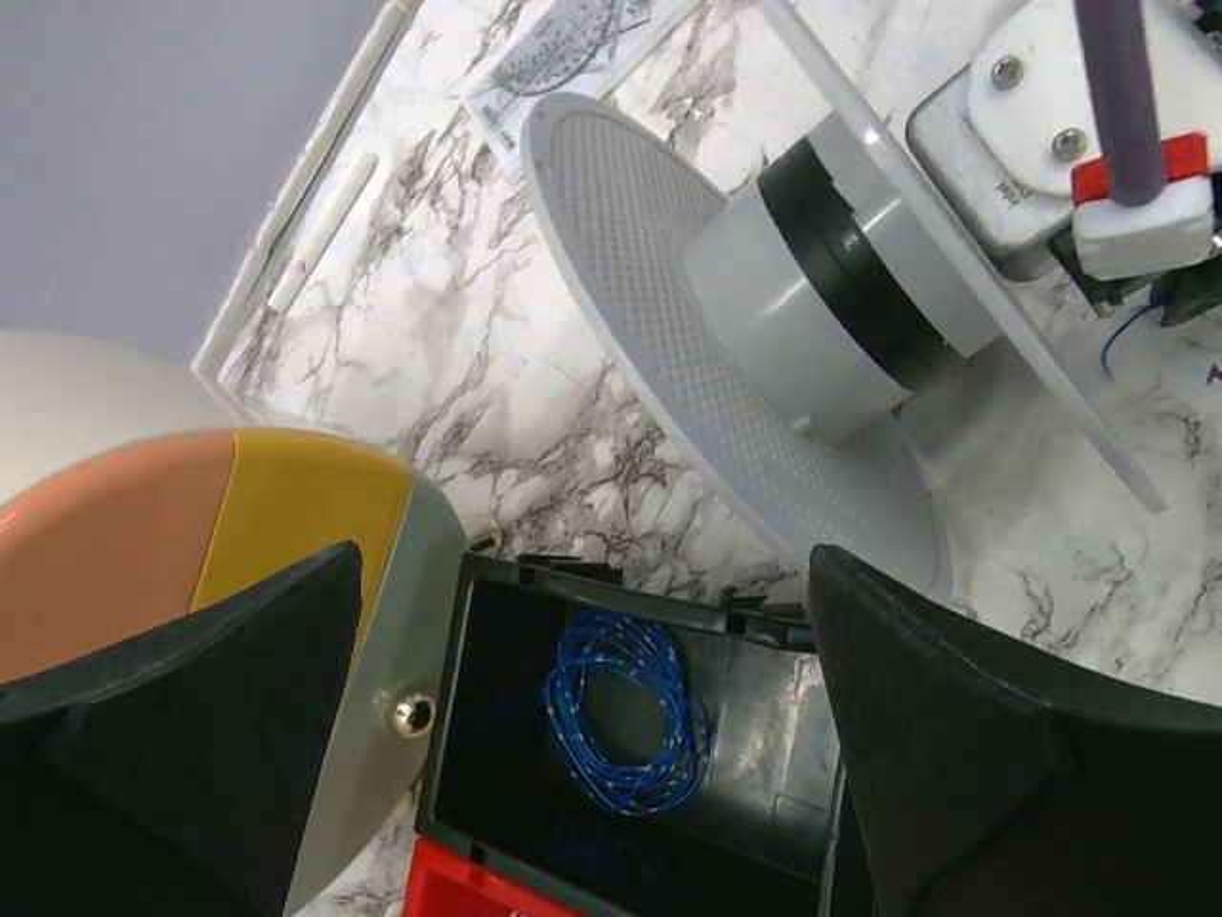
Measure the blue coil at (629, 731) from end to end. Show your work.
Real span ≈ 9.6 cm
Opposite edges: (579, 614), (664, 810)
Apparent span = √((664 - 579)² + (810 - 614)²) = 214 px
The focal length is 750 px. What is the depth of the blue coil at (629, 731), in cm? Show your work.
Depth = focal length × real span / apparent span = 750 × 9.6 / 214 = 33.6 cm
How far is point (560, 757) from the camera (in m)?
0.36
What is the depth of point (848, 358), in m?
0.19
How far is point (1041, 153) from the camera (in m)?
0.14
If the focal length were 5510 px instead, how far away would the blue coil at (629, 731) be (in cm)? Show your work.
Depth = focal length × real span / apparent span = 5510 × 9.6 / 214 = 247.2 cm
